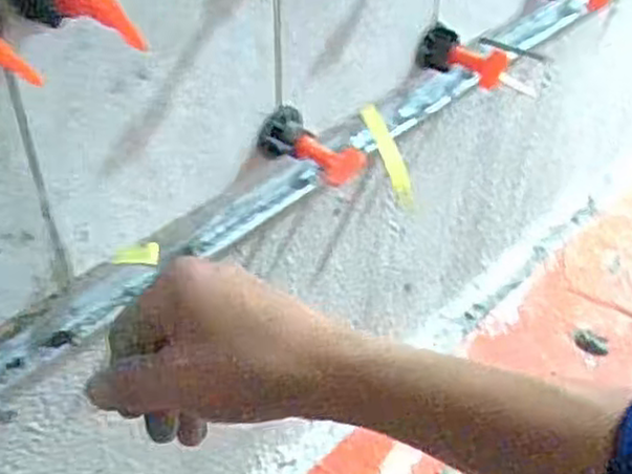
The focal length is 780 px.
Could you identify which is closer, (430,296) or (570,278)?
(430,296)

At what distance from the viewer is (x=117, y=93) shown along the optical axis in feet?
1.167

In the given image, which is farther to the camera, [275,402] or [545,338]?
[545,338]

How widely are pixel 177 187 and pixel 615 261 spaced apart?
2.344 ft

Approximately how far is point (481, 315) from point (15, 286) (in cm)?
63.0

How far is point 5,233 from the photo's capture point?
1.129 feet

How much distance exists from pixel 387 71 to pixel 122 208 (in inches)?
8.44

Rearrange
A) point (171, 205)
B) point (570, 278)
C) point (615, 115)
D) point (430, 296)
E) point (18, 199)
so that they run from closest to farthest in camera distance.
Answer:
point (18, 199), point (171, 205), point (430, 296), point (570, 278), point (615, 115)

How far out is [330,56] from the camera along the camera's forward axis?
1.518ft

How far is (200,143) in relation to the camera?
413 mm

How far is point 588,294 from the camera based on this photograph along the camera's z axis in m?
0.912

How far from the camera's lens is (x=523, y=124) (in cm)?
79.8

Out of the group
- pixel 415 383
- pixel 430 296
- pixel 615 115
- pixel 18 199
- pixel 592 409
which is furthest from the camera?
pixel 615 115

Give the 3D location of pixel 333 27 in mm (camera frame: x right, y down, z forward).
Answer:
(10, -122, 454)

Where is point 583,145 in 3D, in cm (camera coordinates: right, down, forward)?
(33.8, -11.6, 98.9)

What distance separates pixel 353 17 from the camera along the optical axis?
18.24 inches

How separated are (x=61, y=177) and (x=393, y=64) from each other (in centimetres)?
25.1

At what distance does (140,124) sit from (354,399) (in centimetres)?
16.8

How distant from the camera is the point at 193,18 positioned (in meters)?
0.369

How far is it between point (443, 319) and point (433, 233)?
155 millimetres

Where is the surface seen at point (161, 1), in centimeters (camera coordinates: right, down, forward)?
(-7.0, -10.7, 35.1)

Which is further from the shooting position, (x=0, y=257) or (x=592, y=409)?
(x=0, y=257)

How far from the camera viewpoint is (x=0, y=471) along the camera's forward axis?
445mm
